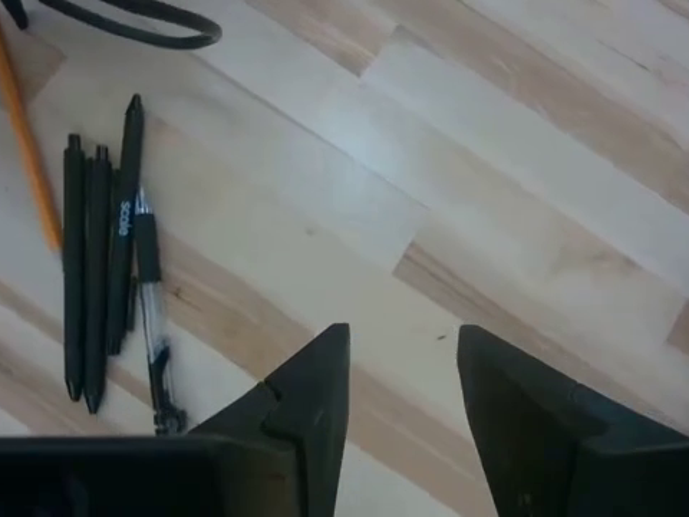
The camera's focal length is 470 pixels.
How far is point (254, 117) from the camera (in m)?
0.273
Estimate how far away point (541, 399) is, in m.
0.069
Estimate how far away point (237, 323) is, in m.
0.260
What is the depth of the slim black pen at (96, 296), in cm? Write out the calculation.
Physical size ≈ 14.7 cm
Edges: (93, 412), (100, 145)
Apparent size = √((100 - 93)² + (412 - 145)²) = 267 px
Distance = focal length · physical size / apparent size = 470 · 14.7 / 267 = 25.9 cm
